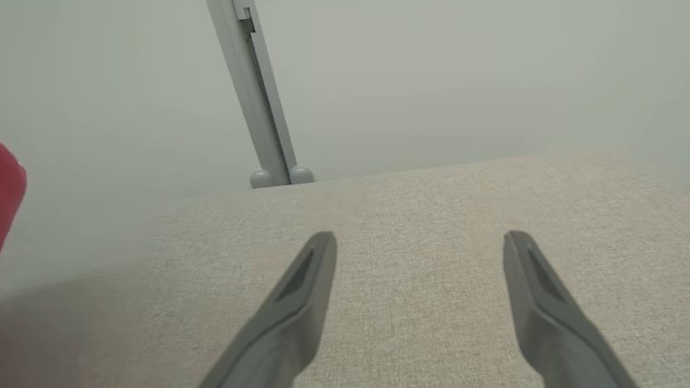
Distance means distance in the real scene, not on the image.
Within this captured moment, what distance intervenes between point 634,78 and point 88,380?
80.3 cm

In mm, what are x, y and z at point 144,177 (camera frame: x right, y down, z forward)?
(-352, -29, 797)

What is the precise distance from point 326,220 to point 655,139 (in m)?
0.691

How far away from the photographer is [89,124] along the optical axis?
752 mm

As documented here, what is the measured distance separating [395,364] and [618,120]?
69.1cm

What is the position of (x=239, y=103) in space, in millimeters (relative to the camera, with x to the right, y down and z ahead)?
(-171, -149, 721)

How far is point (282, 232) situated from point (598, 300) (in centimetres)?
23.7

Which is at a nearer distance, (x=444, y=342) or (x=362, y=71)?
(x=444, y=342)

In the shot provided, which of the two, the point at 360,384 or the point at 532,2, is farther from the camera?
the point at 532,2

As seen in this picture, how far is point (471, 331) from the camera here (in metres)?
0.224

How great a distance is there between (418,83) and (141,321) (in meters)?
0.538

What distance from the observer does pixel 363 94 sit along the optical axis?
0.696 m

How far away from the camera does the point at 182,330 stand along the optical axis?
26.5 cm

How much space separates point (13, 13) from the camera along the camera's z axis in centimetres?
67.0

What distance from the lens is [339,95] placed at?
69.9 centimetres

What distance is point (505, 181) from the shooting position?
370 mm

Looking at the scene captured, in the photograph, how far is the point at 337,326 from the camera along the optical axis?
24.5cm

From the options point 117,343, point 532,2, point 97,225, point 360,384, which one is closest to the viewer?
point 360,384

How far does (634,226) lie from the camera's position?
0.913 ft

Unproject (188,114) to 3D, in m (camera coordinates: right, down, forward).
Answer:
(-0.254, -0.131, 0.734)

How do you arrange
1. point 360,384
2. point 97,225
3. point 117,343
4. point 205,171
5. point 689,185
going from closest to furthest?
point 360,384 → point 117,343 → point 689,185 → point 97,225 → point 205,171

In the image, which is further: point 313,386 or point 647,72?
point 647,72

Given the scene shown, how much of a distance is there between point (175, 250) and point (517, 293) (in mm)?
316
